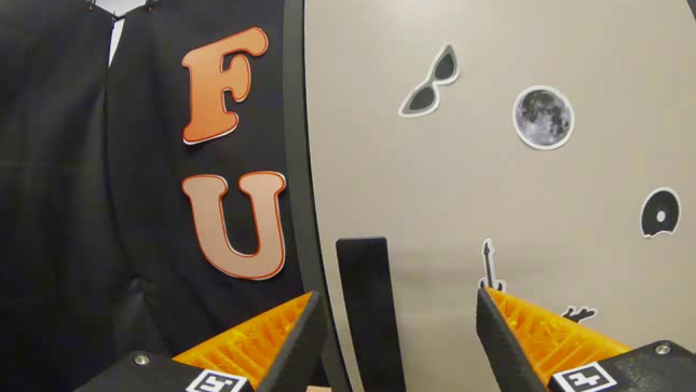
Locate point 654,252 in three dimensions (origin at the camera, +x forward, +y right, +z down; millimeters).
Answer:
(185, 219, 59)

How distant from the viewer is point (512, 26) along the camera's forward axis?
0.630 feet

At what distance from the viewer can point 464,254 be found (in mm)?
212

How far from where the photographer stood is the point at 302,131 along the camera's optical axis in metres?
0.22

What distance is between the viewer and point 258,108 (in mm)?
821

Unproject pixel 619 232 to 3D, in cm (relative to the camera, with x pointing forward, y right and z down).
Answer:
(19.0, 18.3, 3.7)

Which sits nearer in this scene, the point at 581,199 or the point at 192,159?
the point at 581,199

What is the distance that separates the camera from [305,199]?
22.8 centimetres

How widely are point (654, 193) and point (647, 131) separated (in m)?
0.05

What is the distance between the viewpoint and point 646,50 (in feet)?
0.56

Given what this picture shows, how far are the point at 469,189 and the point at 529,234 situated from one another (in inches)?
2.07

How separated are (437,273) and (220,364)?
15.5 centimetres

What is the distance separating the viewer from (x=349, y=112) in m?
0.22

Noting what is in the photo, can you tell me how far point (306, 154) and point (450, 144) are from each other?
91mm

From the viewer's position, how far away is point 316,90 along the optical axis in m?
0.22

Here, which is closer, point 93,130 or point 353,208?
point 353,208

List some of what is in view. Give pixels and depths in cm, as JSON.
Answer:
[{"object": "disc sticker", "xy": [659, 213], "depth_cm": 18.2}, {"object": "small guitar sticker", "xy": [489, 267], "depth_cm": 21.0}, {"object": "shoe cabinet door", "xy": [517, 177], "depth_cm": 20.1}, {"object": "dark vertical handle", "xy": [370, 315], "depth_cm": 22.6}, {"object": "moon sticker", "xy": [544, 118], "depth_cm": 19.4}]
